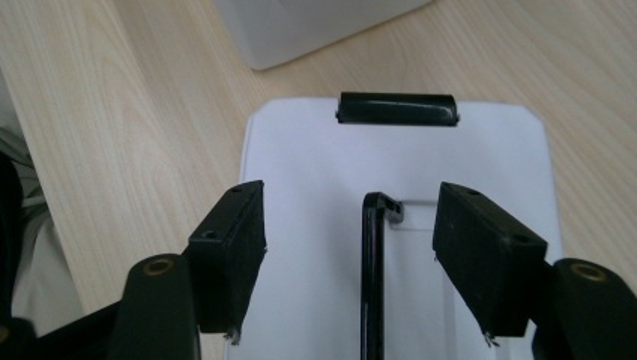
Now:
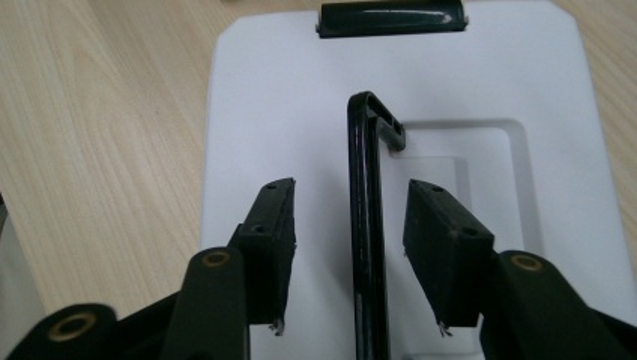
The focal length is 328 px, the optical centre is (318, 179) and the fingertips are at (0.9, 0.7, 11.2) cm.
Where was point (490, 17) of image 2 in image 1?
[477, 116]
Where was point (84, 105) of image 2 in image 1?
[131, 156]
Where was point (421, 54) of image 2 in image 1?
[420, 143]
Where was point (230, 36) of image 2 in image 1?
[262, 115]
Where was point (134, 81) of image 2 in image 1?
[175, 137]
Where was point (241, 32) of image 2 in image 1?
[272, 112]
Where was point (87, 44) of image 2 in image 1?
[135, 101]
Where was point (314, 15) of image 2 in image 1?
[334, 102]
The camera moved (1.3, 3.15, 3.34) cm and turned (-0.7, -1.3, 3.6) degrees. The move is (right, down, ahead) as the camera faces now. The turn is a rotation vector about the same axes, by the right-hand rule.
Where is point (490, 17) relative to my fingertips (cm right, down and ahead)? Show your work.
Match in image 1: (477, 116)
Lens distortion: small
Corrected for the turn = (477, 116) rotated by (0.7, 1.3, -3.6) degrees = (482, 101)
Parallax in y = 101 - 17 = 84 px
Pixels from centre = 101 - 179 = -78 px
Depth = (focal length * move down - pixels from centre * move ahead) / parallax = (328 * 3.15 - (-78) * 3.34) / 84 = (1033.2 - (-260.52)) / 84 = 1293.72 / 84 = 15.4 cm
Right of the camera ~ 8.2 cm
Down from the camera ~ -7.7 cm
From the fingertips = (right, down, depth) - fingertips = (8.2, -7.7, 15.4) - (0.9, 0.7, 11.2) = (7.3, -8.4, 4.2) cm
If I closed now, would that point be between the fingertips? no
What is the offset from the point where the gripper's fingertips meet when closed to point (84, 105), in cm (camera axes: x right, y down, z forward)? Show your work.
Match in image 1: (131, 156)
Lens distortion: small
Corrected for the turn = (131, 156) rotated by (0.7, 1.3, -3.6) degrees = (139, 164)
Parallax in y = 164 - 105 = 59 px
Pixels from centre = 164 - 179 = -15 px
Depth = (focal length * move down - pixels from centre * move ahead) / parallax = (328 * 3.15 - (-15) * 3.34) / 59 = (1033.2 - (-50.1)) / 59 = 1083.3 / 59 = 18.4 cm
Right of the camera ~ -13.3 cm
Down from the camera ~ -4.2 cm
From the fingertips = (right, down, depth) - fingertips = (-13.3, -4.2, 18.4) - (0.9, 0.7, 11.2) = (-14.2, -4.9, 7.2) cm
If I closed now, would that point be between the fingertips? no
